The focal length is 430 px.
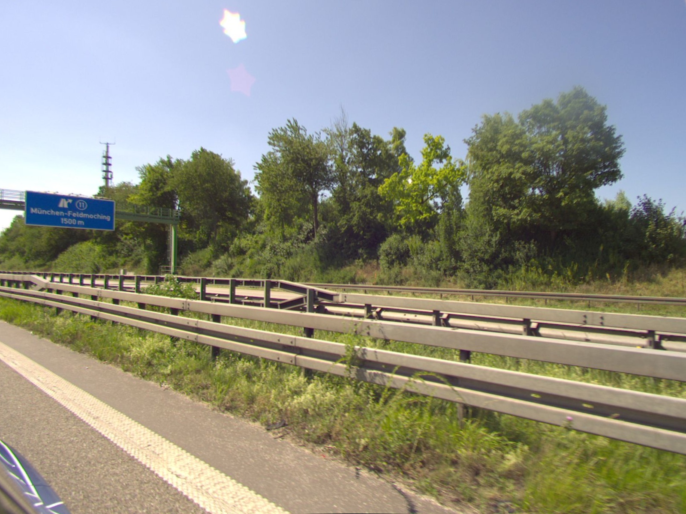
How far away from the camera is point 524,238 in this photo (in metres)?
28.6

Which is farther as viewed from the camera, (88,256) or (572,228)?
(88,256)

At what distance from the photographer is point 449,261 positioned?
29.4 metres

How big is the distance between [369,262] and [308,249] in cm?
875

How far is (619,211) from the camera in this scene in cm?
2747

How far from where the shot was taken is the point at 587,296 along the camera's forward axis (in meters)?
19.7

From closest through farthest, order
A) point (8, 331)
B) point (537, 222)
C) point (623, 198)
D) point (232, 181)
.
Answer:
point (8, 331), point (537, 222), point (623, 198), point (232, 181)

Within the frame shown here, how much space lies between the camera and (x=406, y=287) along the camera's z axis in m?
30.7

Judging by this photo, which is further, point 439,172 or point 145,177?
point 145,177

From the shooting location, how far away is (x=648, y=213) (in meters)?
23.5

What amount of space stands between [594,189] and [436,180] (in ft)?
40.1

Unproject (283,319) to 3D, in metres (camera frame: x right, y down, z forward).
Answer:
(-1.76, 1.81, 12.85)

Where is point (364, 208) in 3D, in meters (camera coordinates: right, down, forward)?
(1.83, -4.04, 36.49)

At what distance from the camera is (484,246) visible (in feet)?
88.6

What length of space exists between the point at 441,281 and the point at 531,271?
19.8ft

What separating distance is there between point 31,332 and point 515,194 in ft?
91.2

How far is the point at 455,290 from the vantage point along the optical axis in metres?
28.2

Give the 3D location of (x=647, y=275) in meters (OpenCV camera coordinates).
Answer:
(16.51, 0.96, 22.62)

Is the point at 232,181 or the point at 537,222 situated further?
the point at 232,181

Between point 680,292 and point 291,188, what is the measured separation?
29.8 m

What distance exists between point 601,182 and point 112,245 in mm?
77679

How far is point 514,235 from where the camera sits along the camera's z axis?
93.4 ft

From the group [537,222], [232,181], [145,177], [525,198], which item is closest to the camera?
[537,222]
